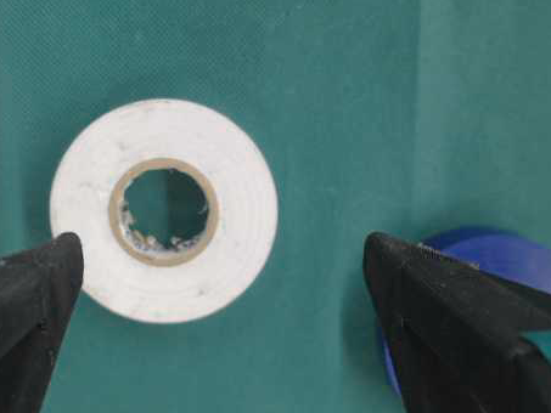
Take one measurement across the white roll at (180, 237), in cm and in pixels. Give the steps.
True span ~ 7.6 cm
Edge pixels: (112, 110), (219, 308)
Span in the image = sqrt((219 - 112)**2 + (308 - 110)**2) = 225 px
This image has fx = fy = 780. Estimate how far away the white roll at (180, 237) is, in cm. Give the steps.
Distance = focal length * true span / span in the image = 780 * 7.6 / 225 = 26.3 cm
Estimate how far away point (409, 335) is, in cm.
14.3
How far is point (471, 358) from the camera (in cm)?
11.2
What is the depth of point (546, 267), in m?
0.265
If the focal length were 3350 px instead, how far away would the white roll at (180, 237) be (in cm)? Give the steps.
Distance = focal length * true span / span in the image = 3350 * 7.6 / 225 = 113.2 cm
